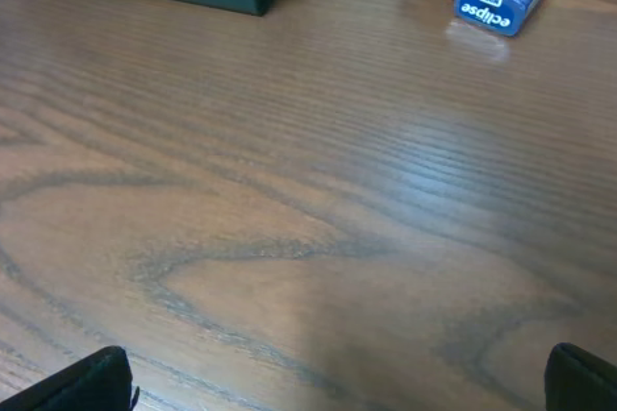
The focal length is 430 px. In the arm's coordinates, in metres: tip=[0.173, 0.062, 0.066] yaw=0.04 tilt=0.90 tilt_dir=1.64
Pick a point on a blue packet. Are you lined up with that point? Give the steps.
Blue packet: at (495, 7)
Where the gripper would land if lowered straight down: (341, 405)
Gap right in the image ~ 0.086 m
Gap up in the image ~ 0.199 m
Image right, in the arm's axes = (cos(yaw), sin(yaw)) = (cos(0.04), sin(0.04)) = (0.999, 0.040)
Image up, in the arm's axes = (-sin(yaw), cos(yaw)) = (-0.040, 0.999)
Move = gap right * image right + gap up * image up = 0.086 * (0.999, 0.040) + 0.199 * (-0.040, 0.999) = (0.078, 0.202) m
Goal = tip + move = (0.173, 0.062) + (0.078, 0.202) = (0.251, 0.264) m
Length of the move = sqrt(0.078**2 + 0.202**2) = 0.217 m
Lined up (within 0.02 m)? 0.217 >= 0.02, so no
